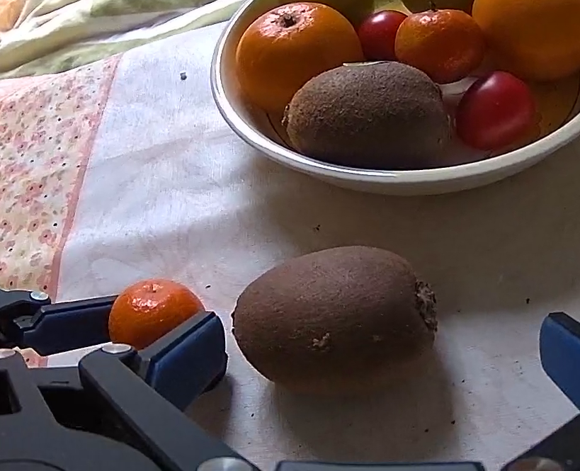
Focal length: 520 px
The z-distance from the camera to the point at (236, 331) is 7 inches.
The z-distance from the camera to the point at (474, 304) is 7 inches.
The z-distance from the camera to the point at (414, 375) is 7 inches.
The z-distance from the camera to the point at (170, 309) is 7 inches.
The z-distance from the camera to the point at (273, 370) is 7 inches.
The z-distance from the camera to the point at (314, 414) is 7 inches.
